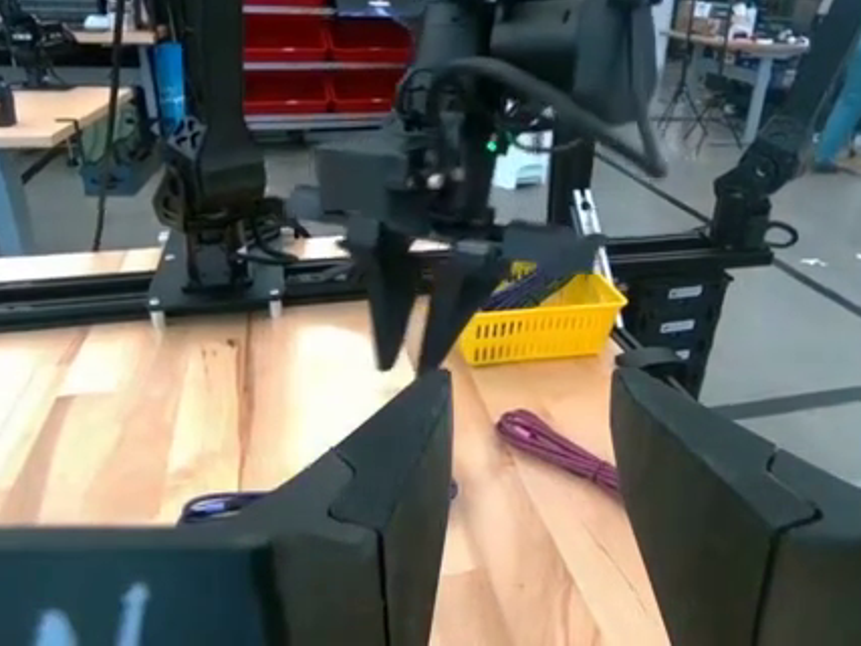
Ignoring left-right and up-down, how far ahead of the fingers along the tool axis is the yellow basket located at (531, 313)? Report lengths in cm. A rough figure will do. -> Approx. 41 centimeters.
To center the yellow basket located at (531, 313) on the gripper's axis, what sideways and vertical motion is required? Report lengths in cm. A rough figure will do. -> Right 3 centimeters, down 15 centimeters.
